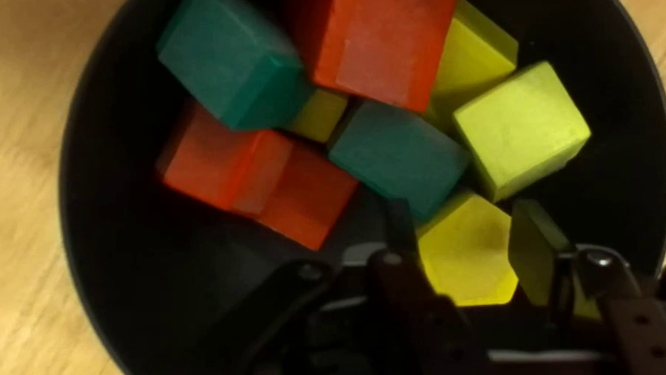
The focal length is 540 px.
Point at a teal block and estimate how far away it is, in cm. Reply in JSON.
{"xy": [226, 50], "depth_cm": 14.1}
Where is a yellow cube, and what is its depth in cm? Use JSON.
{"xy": [523, 127], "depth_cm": 16.4}
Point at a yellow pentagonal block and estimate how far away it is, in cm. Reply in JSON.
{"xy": [464, 236], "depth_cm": 17.3}
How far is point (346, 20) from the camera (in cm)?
14.4
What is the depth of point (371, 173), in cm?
17.0
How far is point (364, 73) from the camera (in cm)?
15.0
